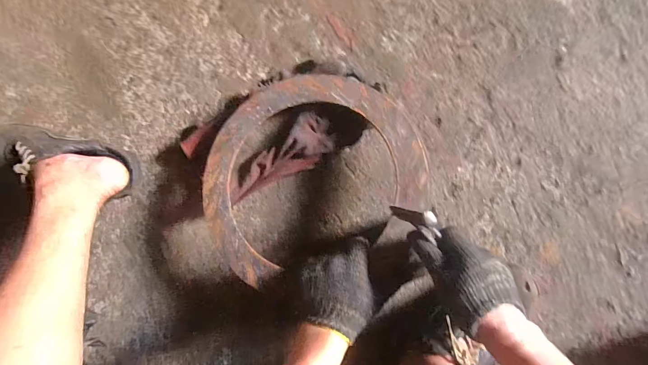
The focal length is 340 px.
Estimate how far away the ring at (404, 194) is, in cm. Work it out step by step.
Edge pixels: (201, 181), (426, 181)
Actual span ≈ 34.7 cm
Span in pixels = 426 − 201 = 225 px
Depth = focal length × actual span / span in pixels = 340 × 34.7 / 225 = 52.4 cm
